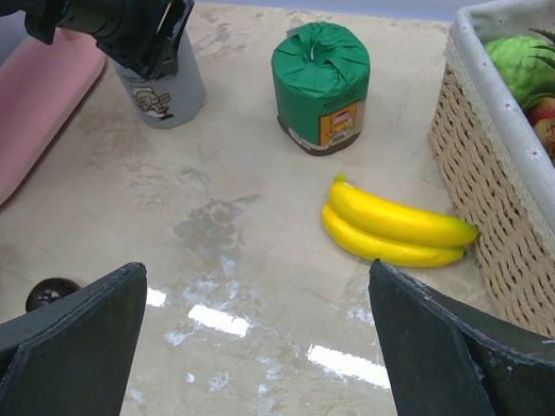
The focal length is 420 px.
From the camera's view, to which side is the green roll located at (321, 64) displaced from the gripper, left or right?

Right

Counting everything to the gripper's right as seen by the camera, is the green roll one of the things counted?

Yes

